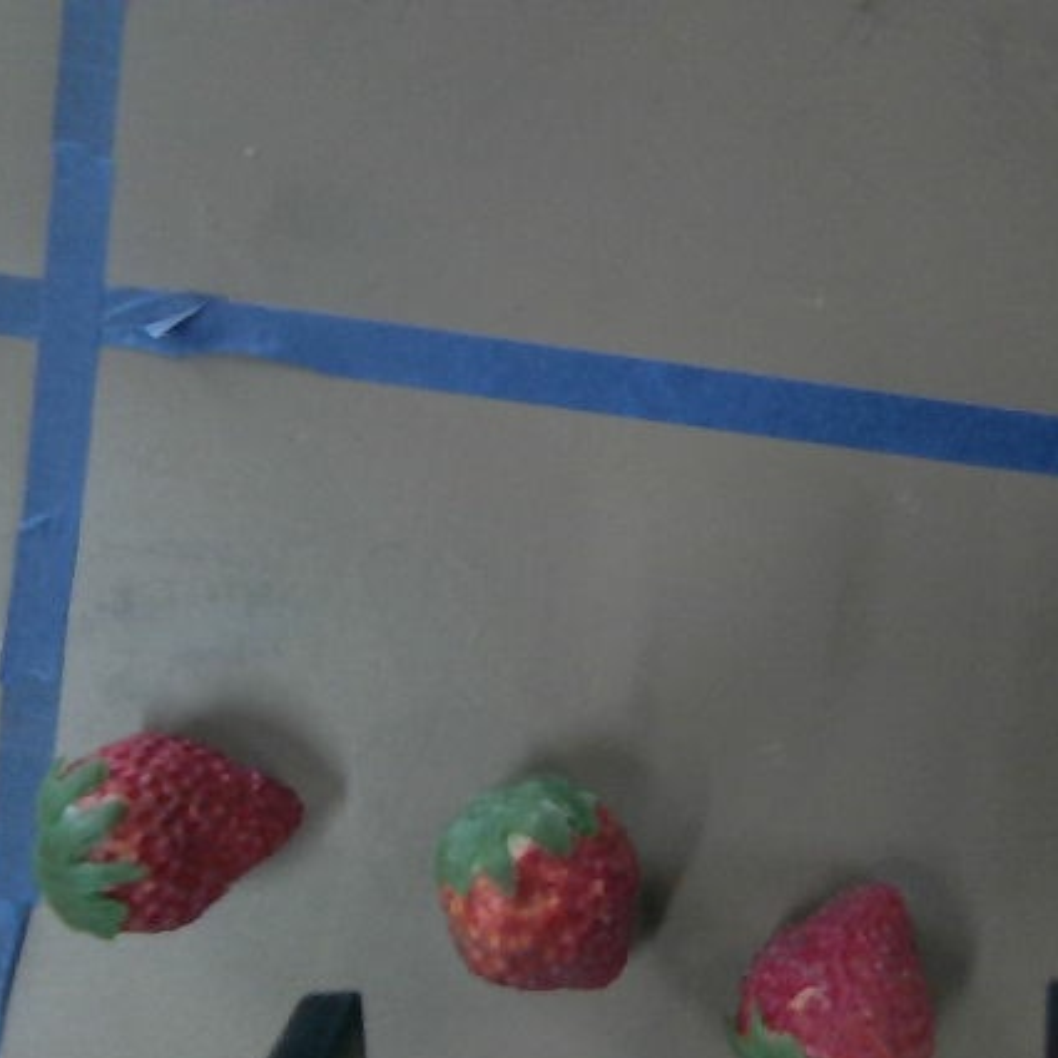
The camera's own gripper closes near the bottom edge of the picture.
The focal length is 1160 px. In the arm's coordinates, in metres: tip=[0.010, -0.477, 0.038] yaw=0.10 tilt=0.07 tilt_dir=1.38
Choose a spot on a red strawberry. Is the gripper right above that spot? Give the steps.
Red strawberry: at (150, 822)
Spot straight below the gripper: (679, 920)
Offset right in the image ~ -0.080 m
Offset up in the image ~ 0.026 m
Image right, in the arm's axes = (cos(yaw), sin(yaw)) = (cos(0.10), sin(0.10)) = (0.995, 0.100)
Image up, in the arm's axes = (-sin(yaw), cos(yaw)) = (-0.100, 0.995)
Move = offset right * image right + offset up * image up = -0.080 * (0.995, 0.100) + 0.026 * (-0.100, 0.995) = (-0.082, 0.018) m
Target = tip + move = (0.010, -0.477) + (-0.082, 0.018) = (-0.072, -0.459) m
Distance to move = sqrt((-0.082)**2 + 0.018**2) = 0.084 m
Lined up (within 0.02 m)? 0.084 >= 0.02, so no
